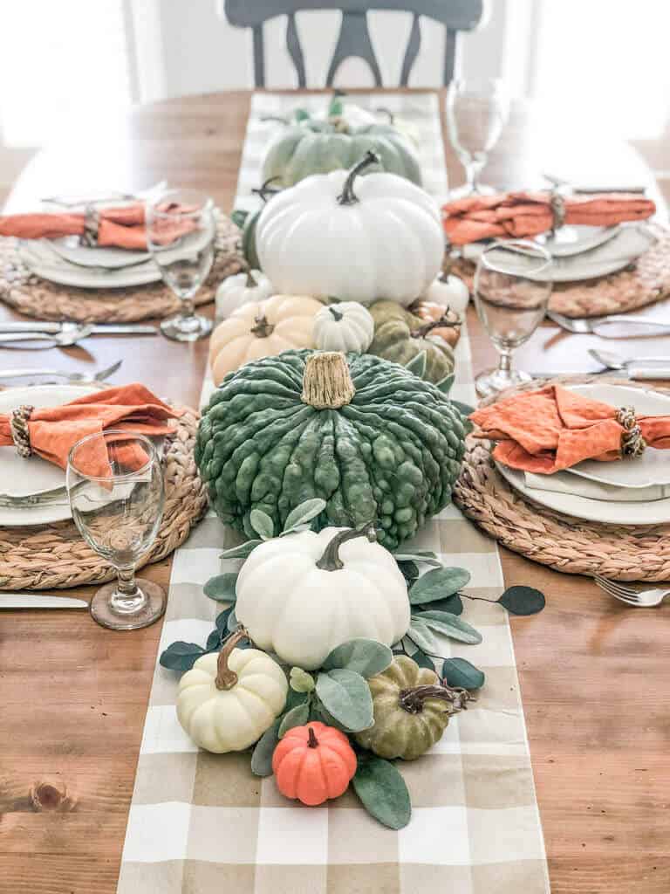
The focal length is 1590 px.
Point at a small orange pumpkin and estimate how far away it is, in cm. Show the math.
Location: (313, 764)
Endpoints: (276, 780), (350, 746)
Size in pixels = sqrt((350 - 276)^2 + (780 - 746)^2) = 81 px
Real size ≈ 7.1 cm
Depth = focal length * real size / size in pixels = 1590 * 7.1 / 81 = 139.4 cm
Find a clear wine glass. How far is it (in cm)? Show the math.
Location: (118, 519)
Endpoints: (109, 430), (131, 629)
Size in pixels = sqrt((131 - 109)^2 + (629 - 430)^2) = 200 px
Real size ≈ 19.5 cm
Depth = focal length * real size / size in pixels = 1590 * 19.5 / 200 = 155.0 cm
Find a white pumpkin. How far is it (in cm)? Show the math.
Location: (352, 236)
Endpoints: (256, 236), (443, 237)
Size in pixels = sqrt((443 - 256)^2 + (237 - 236)^2) = 187 px
Real size ≈ 23.5 cm
Depth = focal length * real size / size in pixels = 1590 * 23.5 / 187 = 199.8 cm
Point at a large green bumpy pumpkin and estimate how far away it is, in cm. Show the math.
Location: (330, 442)
Endpoints: (198, 434), (461, 452)
Size in pixels = sqrt((461 - 198)^2 + (452 - 434)^2) = 264 px
Real size ≈ 27.4 cm
Depth = focal length * real size / size in pixels = 1590 * 27.4 / 264 = 165.0 cm
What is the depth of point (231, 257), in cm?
232.7
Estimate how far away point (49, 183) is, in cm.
261.6
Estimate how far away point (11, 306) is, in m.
2.198
